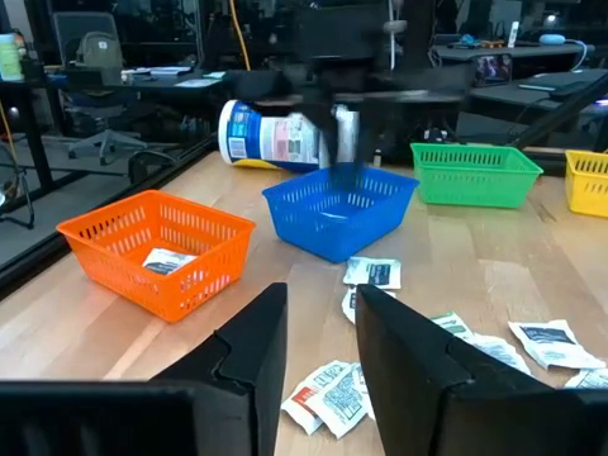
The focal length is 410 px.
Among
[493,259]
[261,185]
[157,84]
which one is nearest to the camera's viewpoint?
[493,259]

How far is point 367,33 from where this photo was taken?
0.949 feet

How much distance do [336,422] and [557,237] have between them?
1.256ft

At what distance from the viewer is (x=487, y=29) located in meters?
2.230

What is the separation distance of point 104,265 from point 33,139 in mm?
2405

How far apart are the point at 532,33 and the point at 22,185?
278.4 cm

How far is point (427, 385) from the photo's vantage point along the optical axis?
0.064 meters

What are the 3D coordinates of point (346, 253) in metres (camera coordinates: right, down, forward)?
(0.043, 0.027, 0.426)

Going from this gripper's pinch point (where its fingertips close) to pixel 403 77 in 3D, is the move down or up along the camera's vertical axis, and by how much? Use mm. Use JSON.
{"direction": "up", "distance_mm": 135}

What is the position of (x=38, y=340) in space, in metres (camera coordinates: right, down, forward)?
(-0.211, 0.089, 0.313)

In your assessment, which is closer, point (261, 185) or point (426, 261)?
point (426, 261)

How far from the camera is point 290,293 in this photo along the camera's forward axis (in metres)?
0.373

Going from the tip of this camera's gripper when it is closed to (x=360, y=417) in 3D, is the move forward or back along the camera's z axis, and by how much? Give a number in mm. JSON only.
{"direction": "forward", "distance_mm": 138}

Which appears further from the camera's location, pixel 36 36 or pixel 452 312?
pixel 36 36

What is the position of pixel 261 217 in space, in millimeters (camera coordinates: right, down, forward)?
(-54, -13, 518)

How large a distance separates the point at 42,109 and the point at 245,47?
5.610 feet

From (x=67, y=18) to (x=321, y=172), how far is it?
2.497m

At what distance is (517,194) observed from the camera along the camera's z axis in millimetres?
546

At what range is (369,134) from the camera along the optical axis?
0.340 meters

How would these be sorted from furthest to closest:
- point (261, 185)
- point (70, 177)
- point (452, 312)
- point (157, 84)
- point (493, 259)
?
point (70, 177)
point (157, 84)
point (261, 185)
point (493, 259)
point (452, 312)

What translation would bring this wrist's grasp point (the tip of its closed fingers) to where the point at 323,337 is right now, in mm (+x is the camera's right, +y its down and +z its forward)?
(10, 65, 210)

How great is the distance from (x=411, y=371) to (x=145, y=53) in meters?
3.458

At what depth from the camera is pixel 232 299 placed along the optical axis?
36.4 cm

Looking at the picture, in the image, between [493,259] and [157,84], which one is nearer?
[493,259]

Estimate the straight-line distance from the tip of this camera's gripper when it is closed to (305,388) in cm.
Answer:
17.6

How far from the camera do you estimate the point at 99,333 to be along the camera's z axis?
321 mm

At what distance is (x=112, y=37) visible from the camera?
2199mm
